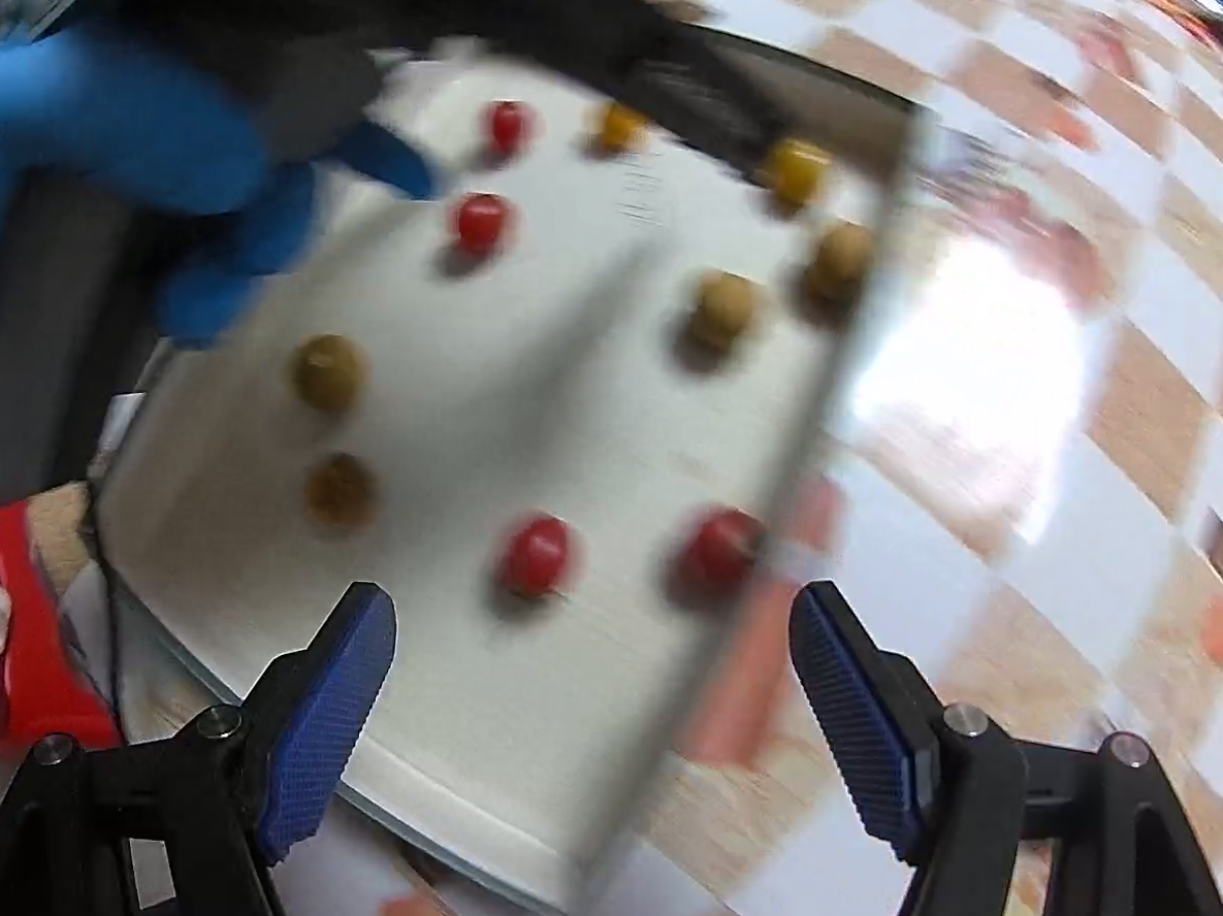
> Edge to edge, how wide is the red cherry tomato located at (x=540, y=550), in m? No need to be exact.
0.02 m
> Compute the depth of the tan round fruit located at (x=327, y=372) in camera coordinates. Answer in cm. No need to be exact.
20 cm
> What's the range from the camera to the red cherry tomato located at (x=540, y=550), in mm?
176 mm
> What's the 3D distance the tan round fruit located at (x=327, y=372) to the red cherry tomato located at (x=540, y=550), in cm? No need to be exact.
9 cm
